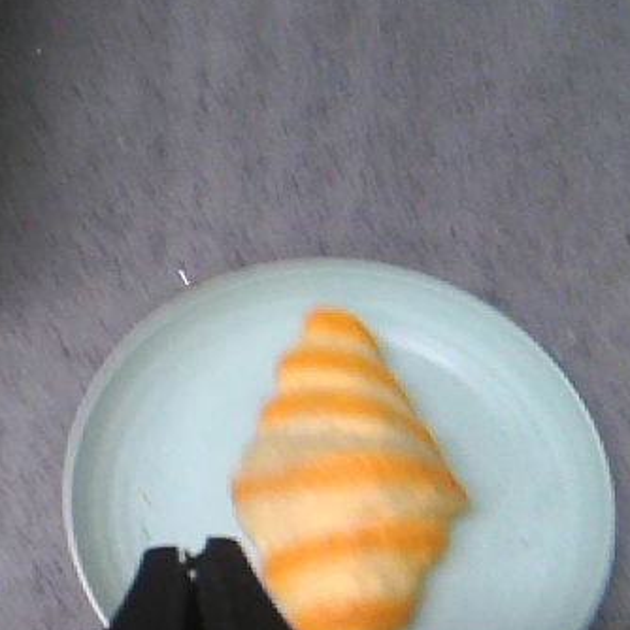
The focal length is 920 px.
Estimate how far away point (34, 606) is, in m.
0.349
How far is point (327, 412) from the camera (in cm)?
33.4
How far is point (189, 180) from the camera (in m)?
0.462
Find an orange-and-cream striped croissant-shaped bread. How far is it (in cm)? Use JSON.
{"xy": [344, 489], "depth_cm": 31.4}
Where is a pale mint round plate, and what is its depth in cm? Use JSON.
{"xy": [165, 419], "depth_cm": 38.3}
